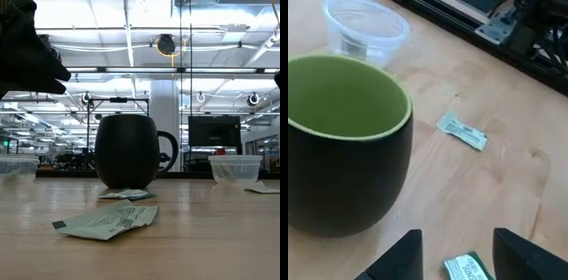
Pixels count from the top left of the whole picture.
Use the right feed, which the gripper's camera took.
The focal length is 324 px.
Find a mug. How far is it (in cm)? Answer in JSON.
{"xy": [335, 140], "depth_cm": 16.4}
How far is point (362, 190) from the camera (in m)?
0.19
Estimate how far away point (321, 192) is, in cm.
18.4
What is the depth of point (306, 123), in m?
0.22
